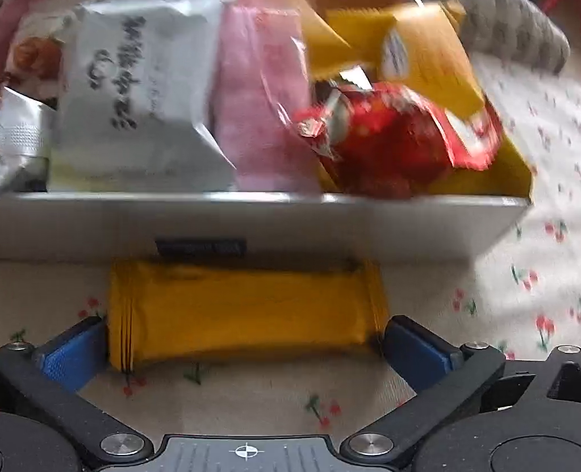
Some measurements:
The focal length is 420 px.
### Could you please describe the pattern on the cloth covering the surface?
The cloth is white with small red flowers and green stems or leaves.

### Depth-wise, the spot at (386, 250) or the spot at (342, 110): which comes first?
the spot at (342, 110)

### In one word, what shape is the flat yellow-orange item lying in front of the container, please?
Rectangular

### what's the real distance the spot at (386, 250) to the yellow bar at (247, 309)
about 5.8 centimeters

### how far is the spot at (172, 157) from the spot at (342, 110) in real life
about 5.5 centimeters

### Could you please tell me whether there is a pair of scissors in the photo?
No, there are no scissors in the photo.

### How far does the spot at (172, 157) lie from the point of view of this shot?
about 12.3 centimeters

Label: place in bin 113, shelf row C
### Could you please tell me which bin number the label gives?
Bin 113

